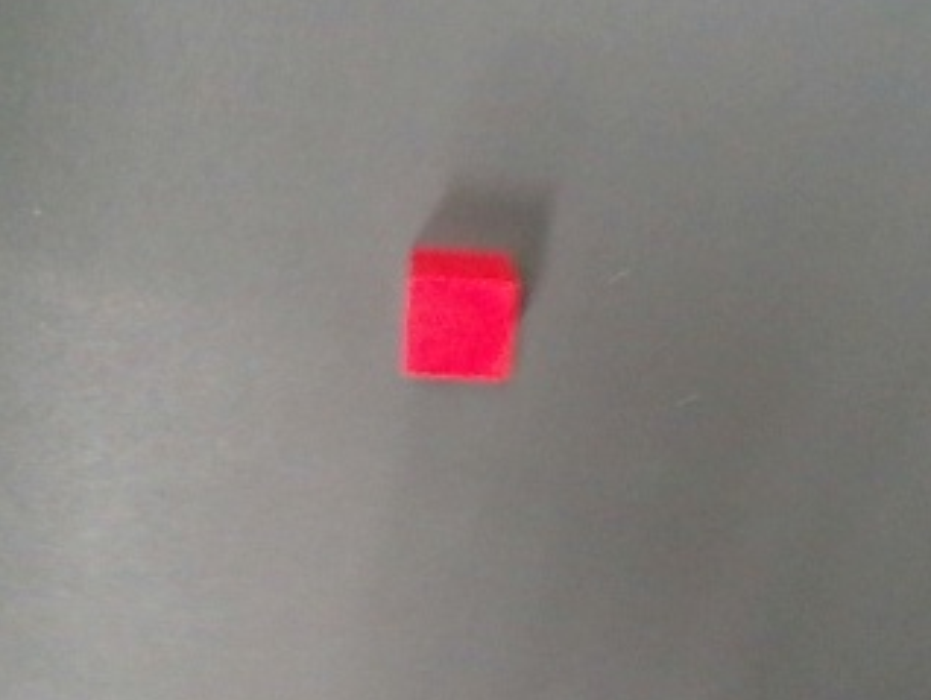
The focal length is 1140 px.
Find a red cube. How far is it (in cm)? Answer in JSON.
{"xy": [461, 291], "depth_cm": 37.3}
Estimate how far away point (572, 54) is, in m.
0.370
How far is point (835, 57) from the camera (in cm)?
37.6
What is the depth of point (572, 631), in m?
0.481
